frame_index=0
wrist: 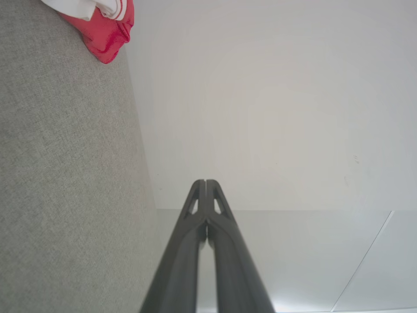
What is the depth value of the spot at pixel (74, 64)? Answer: 0.196 metres
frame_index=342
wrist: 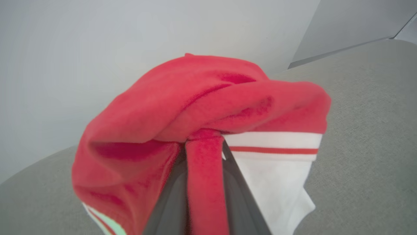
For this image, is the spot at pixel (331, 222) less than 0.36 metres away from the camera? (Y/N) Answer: Y
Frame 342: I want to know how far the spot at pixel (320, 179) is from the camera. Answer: 0.222 metres
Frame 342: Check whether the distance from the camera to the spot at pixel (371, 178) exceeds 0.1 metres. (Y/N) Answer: Y
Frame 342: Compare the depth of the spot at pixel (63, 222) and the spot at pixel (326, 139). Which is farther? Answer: The spot at pixel (326, 139)
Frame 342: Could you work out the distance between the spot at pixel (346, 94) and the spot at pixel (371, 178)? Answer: 0.176 metres
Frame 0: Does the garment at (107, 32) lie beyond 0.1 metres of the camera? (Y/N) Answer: Y
